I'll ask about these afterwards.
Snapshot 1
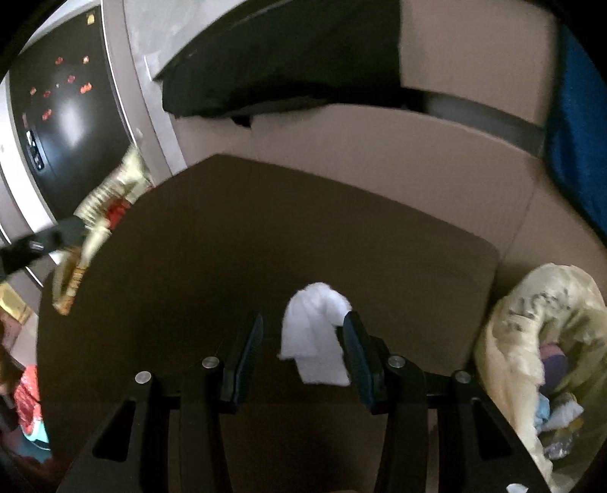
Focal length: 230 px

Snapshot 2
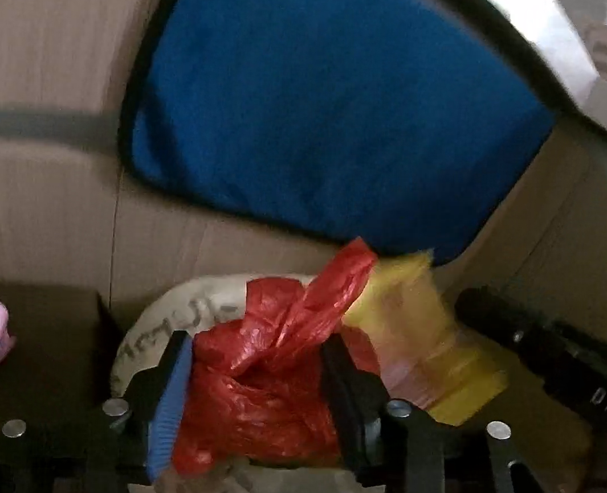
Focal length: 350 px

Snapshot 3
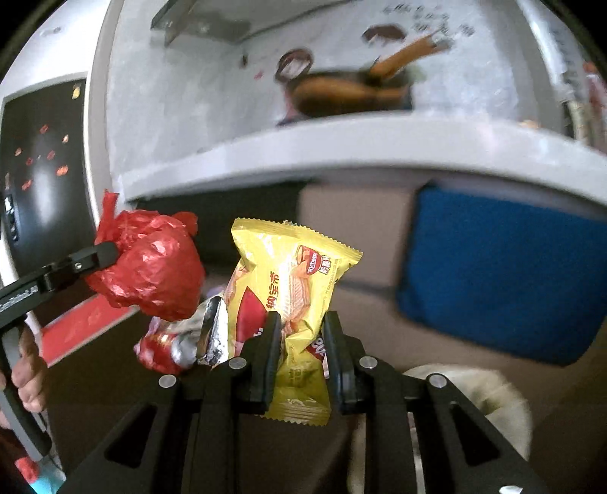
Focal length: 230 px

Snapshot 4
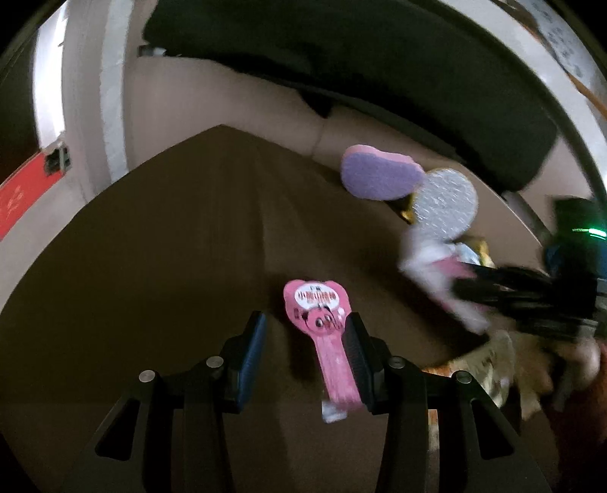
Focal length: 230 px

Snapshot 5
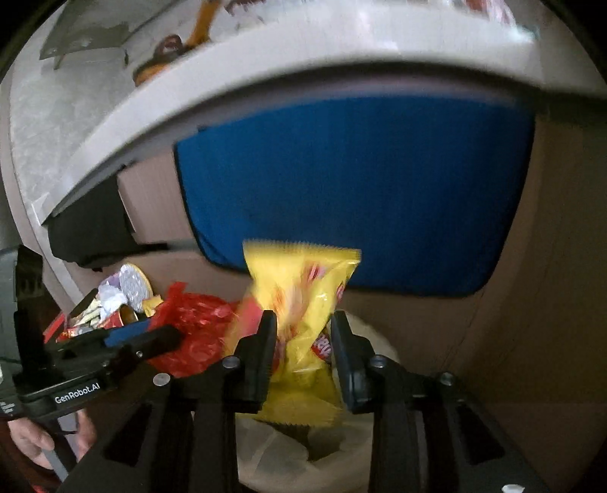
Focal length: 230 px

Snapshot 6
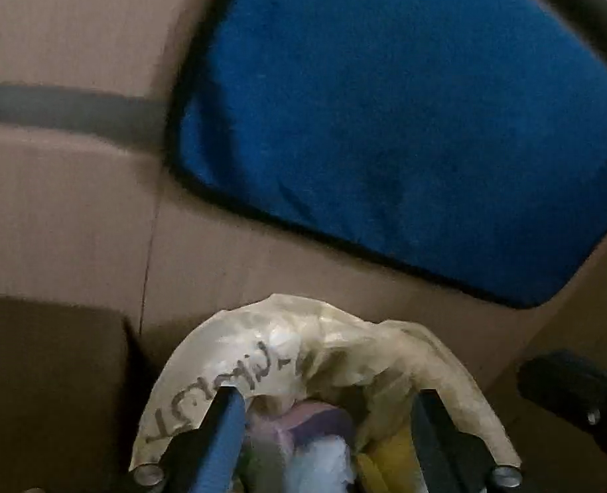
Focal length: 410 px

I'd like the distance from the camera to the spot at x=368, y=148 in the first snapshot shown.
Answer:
0.251 m
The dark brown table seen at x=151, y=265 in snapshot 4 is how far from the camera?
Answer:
0.146 m
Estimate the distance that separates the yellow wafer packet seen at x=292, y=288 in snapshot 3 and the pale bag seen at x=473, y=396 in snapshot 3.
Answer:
0.339 m
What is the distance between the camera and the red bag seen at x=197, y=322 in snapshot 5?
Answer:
0.167 m
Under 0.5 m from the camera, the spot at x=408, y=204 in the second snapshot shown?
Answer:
yes
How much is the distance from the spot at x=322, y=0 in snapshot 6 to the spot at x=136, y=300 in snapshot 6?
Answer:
0.209 m
